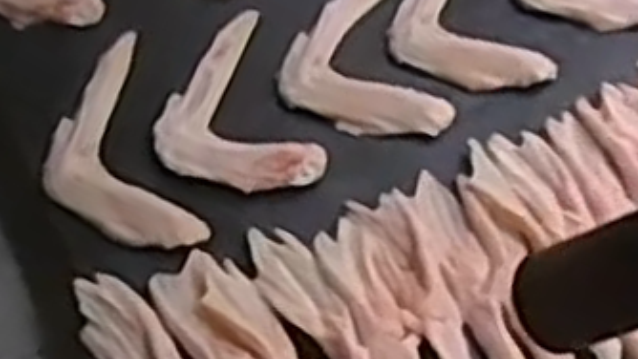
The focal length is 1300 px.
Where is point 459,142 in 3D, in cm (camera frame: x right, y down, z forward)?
(8.6, -2.3, 80.0)

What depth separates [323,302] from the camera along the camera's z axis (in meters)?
0.725

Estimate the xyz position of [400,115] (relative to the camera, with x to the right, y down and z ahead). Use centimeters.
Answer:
(5.0, -4.0, 81.3)

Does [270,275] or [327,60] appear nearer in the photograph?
[270,275]

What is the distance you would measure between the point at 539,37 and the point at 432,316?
21.8 centimetres

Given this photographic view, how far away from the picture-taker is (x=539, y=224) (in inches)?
29.83

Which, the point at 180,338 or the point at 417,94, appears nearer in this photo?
the point at 180,338

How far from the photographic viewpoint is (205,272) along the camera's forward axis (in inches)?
29.10

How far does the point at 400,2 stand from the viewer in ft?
2.862

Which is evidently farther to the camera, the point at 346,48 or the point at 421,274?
the point at 346,48

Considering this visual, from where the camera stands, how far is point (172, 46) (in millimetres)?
843

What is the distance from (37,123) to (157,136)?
0.077 m

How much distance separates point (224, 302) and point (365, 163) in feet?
0.429

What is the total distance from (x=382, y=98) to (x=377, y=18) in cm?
7.3

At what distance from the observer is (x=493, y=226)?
0.759m

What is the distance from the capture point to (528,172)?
2.576 feet

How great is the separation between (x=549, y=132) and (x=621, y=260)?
482mm

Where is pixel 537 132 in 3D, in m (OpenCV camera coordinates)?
(0.135, -0.029, 0.808)

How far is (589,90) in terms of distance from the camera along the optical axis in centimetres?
82.6

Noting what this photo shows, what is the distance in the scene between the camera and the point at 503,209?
0.767 metres

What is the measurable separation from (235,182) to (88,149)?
0.307 ft
